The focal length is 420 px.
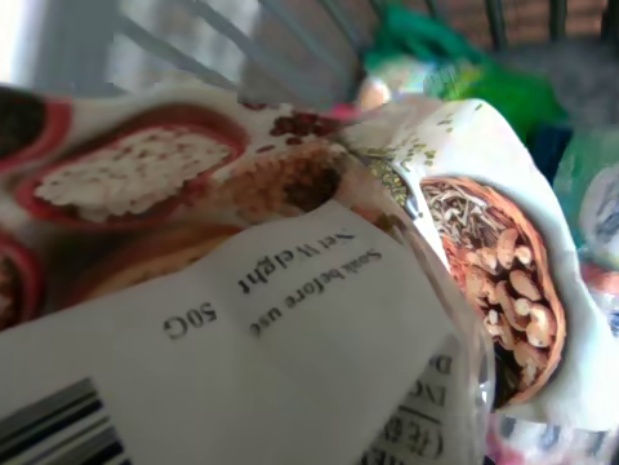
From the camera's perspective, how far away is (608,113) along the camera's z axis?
29.7cm

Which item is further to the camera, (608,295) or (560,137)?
(560,137)

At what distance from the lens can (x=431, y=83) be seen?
0.22m

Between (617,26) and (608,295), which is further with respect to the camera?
(617,26)

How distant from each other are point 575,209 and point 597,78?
16.0 centimetres

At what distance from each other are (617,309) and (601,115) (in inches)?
7.18

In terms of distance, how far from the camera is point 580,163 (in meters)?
0.19

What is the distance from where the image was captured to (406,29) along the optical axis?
0.27 m

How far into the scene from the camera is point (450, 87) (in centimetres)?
21.2

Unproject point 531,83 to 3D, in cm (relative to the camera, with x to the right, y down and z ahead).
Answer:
(10.6, -7.1, 20.7)

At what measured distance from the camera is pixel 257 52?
272 millimetres

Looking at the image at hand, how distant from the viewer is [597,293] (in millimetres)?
176

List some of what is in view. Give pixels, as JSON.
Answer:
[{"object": "snack packet", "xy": [252, 284]}]

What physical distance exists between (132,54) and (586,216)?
0.763 ft

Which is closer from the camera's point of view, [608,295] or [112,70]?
[608,295]

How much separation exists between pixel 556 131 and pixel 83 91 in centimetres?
23.4

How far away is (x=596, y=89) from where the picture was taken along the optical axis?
0.29 meters

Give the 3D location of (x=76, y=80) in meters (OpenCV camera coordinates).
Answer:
(-0.119, -0.077, 0.205)
